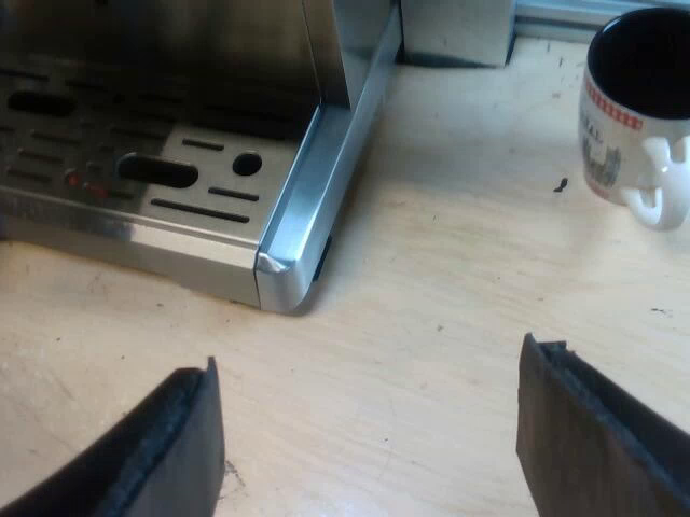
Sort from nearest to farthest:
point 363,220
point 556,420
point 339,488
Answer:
1. point 556,420
2. point 339,488
3. point 363,220

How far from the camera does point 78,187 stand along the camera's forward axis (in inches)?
16.81

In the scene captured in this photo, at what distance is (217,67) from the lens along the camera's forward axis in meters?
0.43

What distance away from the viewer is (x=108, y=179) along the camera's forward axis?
16.83 inches

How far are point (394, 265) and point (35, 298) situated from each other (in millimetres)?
247

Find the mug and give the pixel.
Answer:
(632,108)

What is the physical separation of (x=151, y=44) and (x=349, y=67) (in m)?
0.13

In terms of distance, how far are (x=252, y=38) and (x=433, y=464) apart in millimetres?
271

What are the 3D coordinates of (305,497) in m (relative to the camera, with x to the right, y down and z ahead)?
(-0.027, 0.126, 0.367)

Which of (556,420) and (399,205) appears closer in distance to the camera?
(556,420)

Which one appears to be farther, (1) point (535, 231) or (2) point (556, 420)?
(1) point (535, 231)

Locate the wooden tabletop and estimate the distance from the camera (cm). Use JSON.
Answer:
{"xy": [453, 281], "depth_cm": 42.2}

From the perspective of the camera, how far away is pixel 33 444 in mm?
403

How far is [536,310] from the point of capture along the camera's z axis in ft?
1.33

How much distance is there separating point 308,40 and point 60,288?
0.785 ft

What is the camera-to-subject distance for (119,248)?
0.41 m

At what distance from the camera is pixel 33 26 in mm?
441

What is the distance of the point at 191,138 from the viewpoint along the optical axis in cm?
43.6

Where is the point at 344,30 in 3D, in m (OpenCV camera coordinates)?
(-0.006, -0.142, 0.392)
